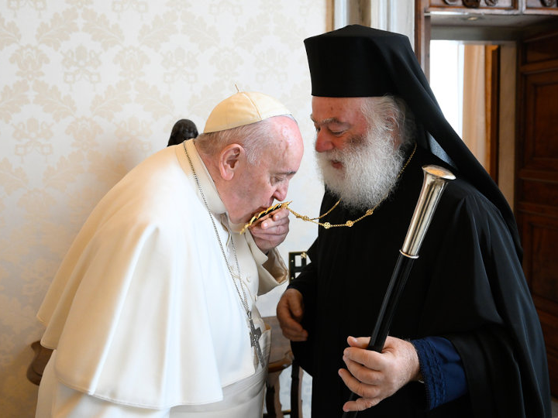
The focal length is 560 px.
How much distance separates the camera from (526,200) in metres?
4.33

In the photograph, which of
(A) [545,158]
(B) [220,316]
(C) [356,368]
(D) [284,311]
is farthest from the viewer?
(A) [545,158]

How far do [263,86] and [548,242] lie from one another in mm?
2519

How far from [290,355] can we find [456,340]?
49.0 inches

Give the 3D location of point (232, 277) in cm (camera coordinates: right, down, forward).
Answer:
(-16, 23, 190)

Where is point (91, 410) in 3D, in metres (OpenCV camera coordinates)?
(-0.48, 0.52, 1.43)

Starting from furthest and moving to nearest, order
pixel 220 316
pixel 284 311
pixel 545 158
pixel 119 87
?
1. pixel 545 158
2. pixel 119 87
3. pixel 284 311
4. pixel 220 316

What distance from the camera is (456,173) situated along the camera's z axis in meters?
1.83

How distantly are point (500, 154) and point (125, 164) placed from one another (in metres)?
3.08

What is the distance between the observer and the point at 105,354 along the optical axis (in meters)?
1.41

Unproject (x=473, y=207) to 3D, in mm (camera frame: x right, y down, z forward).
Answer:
(569, -3, 1624)

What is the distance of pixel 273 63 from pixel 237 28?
0.27 m

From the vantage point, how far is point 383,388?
1.37 meters

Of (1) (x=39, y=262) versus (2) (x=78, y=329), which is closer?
(2) (x=78, y=329)

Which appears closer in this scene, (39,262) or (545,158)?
(39,262)

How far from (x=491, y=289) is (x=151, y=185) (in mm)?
1029

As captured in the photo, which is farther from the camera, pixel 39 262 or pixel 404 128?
pixel 39 262

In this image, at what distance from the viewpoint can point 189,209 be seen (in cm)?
168

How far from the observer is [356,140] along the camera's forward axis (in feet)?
6.22

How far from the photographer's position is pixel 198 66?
9.79ft

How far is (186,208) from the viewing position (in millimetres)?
1662

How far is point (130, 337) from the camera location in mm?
1465

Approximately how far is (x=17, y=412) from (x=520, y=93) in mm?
4054
